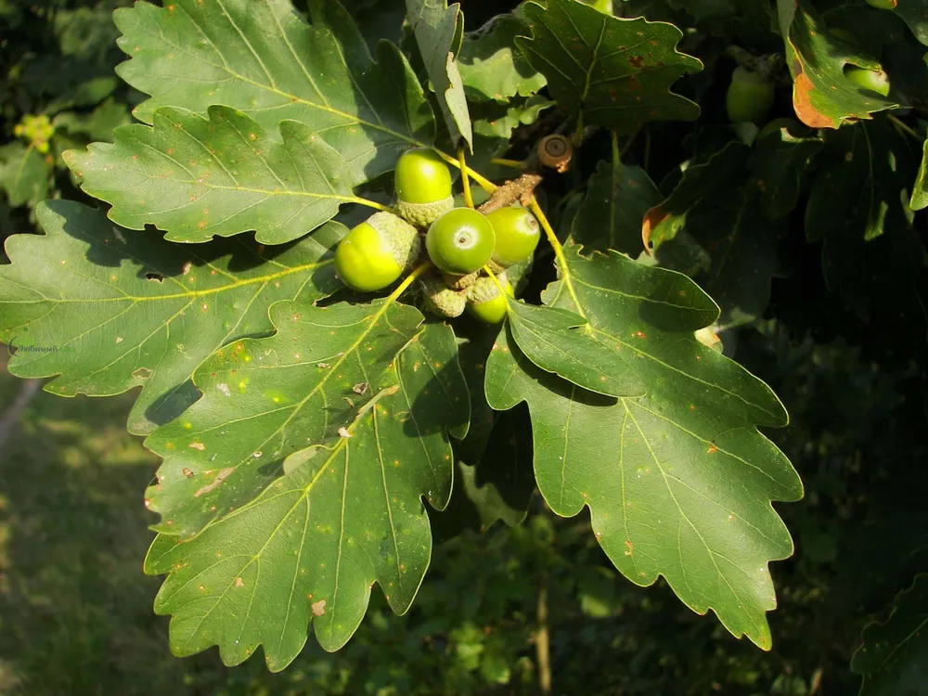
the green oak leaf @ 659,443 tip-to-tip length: 98 millimeters
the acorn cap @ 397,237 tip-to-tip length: 14 millimeters
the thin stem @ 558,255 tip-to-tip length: 34 millimeters
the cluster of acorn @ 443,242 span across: 39 millimeters
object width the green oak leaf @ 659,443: 54 millimeters
